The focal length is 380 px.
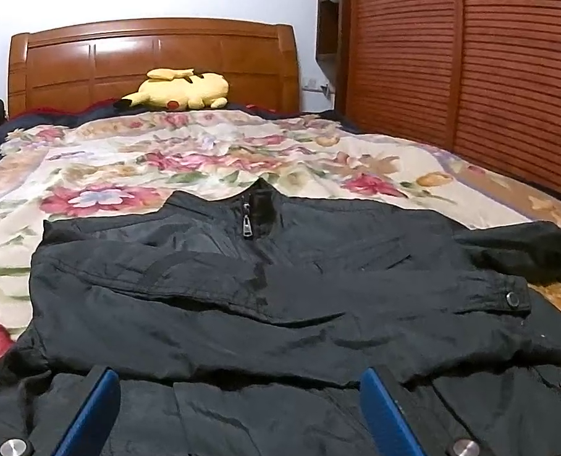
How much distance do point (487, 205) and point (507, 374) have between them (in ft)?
1.607

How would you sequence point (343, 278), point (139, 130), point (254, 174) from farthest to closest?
point (139, 130)
point (254, 174)
point (343, 278)

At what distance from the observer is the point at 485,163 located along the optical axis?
3.187 feet

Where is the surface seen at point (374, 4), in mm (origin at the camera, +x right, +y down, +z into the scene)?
(399, -917, 1340)

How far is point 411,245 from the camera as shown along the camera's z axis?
1.443ft

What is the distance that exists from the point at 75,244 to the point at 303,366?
0.247 metres

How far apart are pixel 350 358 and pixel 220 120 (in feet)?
4.057

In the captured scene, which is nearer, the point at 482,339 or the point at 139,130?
the point at 482,339

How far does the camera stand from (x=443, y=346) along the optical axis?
25.3cm

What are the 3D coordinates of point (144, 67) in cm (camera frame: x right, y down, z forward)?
(-58.8, -74.1, 154.5)

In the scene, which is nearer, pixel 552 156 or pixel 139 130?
pixel 552 156

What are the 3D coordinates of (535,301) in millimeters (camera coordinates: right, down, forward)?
(242, 59, 297)

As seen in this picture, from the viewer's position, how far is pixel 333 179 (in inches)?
29.53

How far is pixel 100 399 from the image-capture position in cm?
8.6

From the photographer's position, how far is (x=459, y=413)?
20.7 cm

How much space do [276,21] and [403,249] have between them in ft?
5.771

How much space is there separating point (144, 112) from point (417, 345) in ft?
4.522

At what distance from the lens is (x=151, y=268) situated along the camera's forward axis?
32.4cm

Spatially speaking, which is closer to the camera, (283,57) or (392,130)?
(392,130)

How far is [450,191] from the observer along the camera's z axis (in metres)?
0.713

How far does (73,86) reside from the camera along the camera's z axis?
1.440 metres

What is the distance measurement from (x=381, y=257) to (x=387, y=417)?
34.2 cm

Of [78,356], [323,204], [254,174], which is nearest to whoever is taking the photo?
[78,356]
